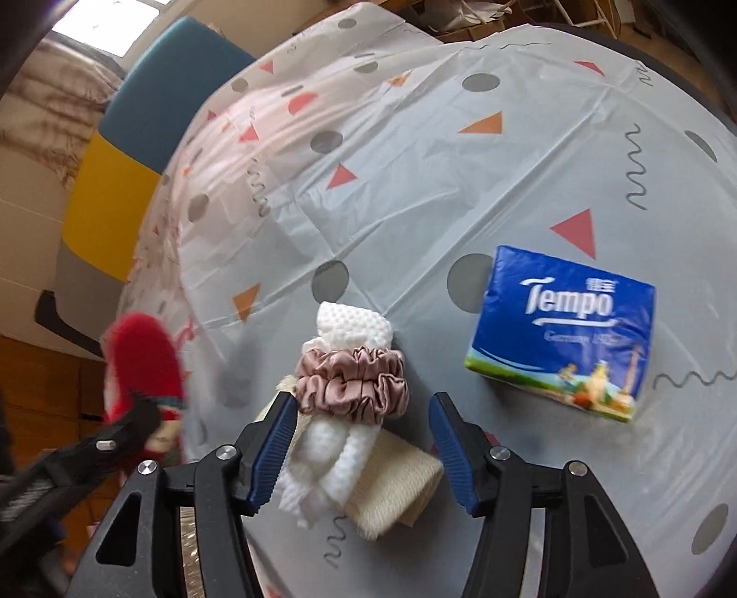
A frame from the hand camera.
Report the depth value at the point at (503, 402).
Approximately 4.5 inches
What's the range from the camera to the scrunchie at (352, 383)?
Approximately 4.5 inches
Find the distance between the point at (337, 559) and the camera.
Approximately 5.4 inches
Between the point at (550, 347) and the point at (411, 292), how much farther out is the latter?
Approximately 2.6 inches
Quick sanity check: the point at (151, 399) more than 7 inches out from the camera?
Nope
